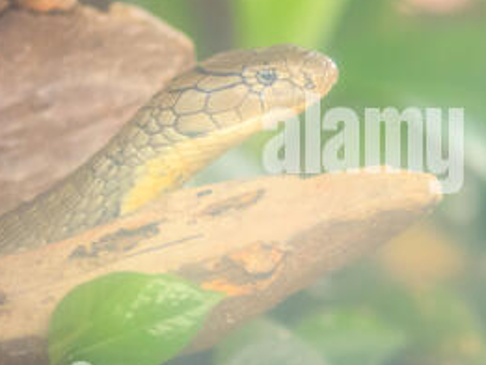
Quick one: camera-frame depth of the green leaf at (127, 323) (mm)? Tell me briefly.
The green leaf at (127, 323) sits about 408mm away.
